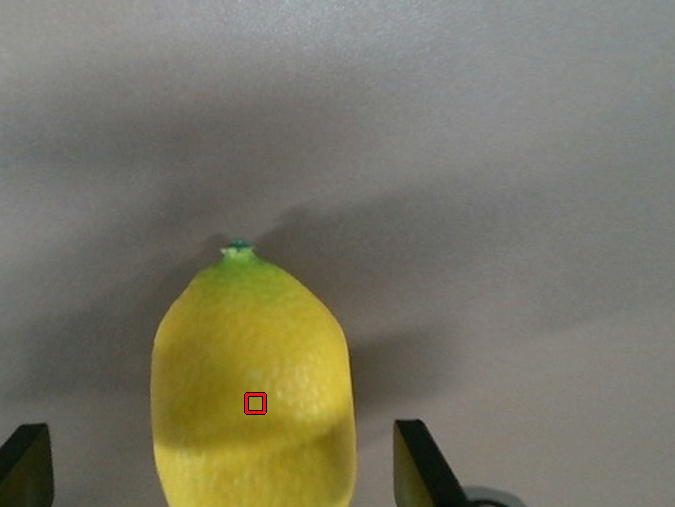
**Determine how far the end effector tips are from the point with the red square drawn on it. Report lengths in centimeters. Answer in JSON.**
{"result_cm": 2.7}

